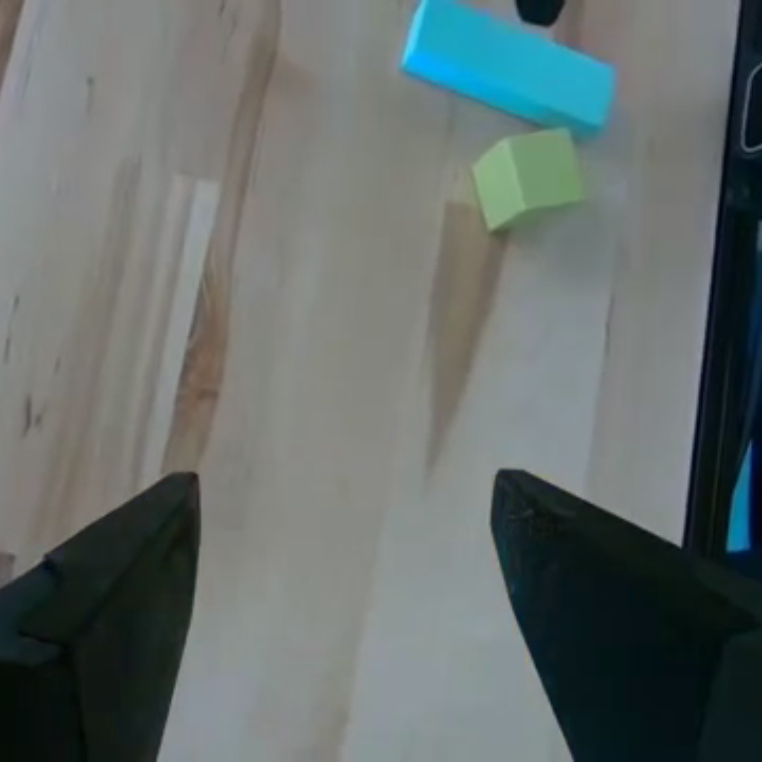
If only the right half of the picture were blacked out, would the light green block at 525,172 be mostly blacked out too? yes
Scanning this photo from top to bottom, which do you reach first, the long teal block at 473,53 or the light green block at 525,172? the long teal block
